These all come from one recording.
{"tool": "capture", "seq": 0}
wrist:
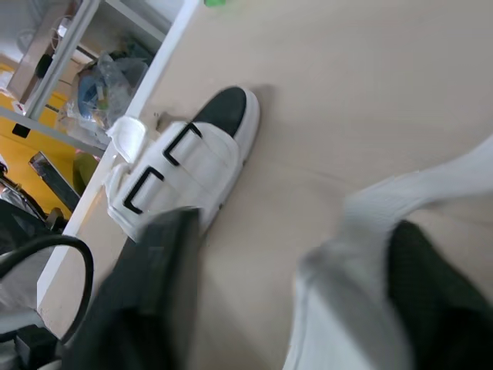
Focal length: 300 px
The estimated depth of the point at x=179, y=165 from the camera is 23.8 centimetres.
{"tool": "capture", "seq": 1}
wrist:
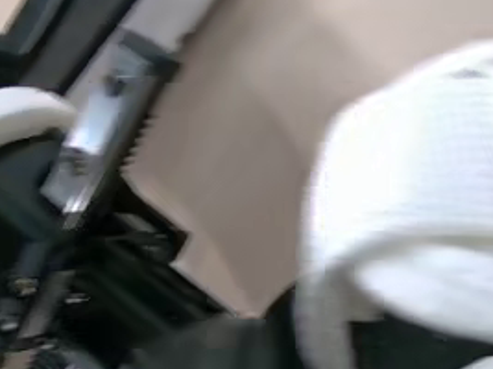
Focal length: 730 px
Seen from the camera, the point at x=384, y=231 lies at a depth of 7.4 centimetres.
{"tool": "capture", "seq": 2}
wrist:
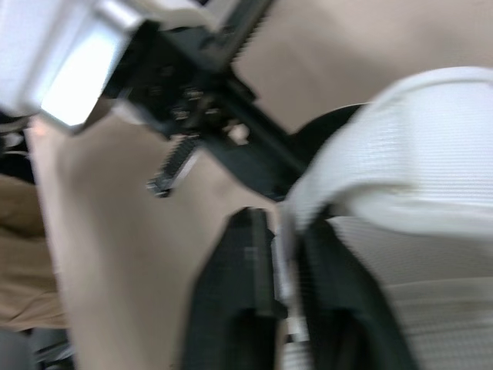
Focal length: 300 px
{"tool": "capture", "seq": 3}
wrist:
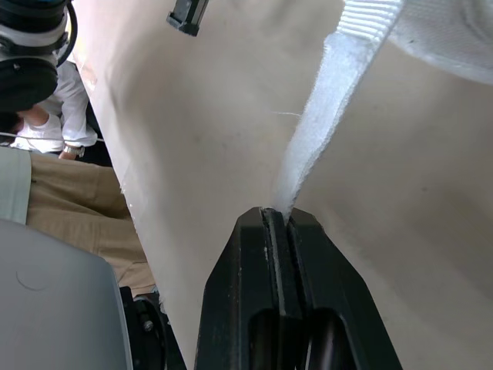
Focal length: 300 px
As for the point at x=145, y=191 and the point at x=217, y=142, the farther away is the point at x=145, y=191.
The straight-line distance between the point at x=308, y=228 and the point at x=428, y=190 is 4.7 centimetres.
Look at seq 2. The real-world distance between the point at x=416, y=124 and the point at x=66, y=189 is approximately 30.6 centimetres.
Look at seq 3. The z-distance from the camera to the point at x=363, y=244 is 10.4 centimetres.
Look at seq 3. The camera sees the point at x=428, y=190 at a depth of 9.4 centimetres.
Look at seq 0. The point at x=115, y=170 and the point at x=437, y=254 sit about 28.8 centimetres from each other.
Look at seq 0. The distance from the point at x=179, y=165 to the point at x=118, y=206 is 5.7 centimetres.
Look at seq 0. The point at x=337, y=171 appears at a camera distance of 19.1 centimetres.
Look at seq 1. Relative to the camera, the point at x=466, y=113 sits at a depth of 8.5 centimetres.
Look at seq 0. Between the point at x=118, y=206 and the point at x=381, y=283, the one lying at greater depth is the point at x=118, y=206.
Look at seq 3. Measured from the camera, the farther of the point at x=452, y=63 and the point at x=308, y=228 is the point at x=452, y=63.
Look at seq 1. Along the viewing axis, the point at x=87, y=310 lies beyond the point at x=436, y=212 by 10.2 centimetres.
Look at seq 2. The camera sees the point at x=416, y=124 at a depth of 6.5 centimetres.
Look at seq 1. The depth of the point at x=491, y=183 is 7.4 centimetres.
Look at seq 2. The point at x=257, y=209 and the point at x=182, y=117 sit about 5.7 centimetres from each other.
